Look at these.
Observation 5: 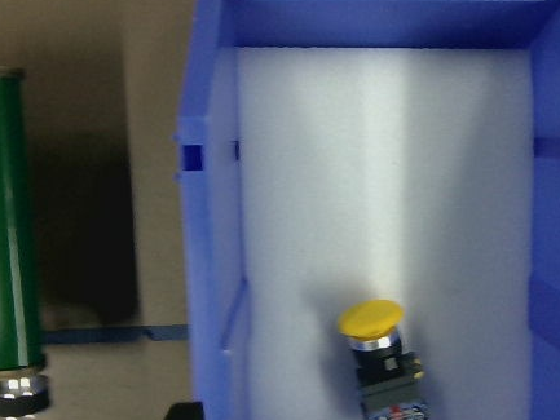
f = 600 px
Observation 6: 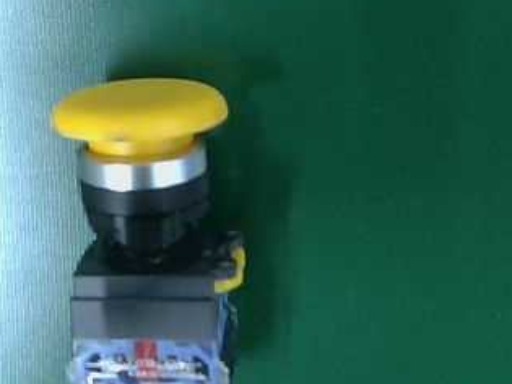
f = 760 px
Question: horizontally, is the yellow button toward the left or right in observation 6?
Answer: left

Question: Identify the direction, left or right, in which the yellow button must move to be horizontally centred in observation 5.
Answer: left

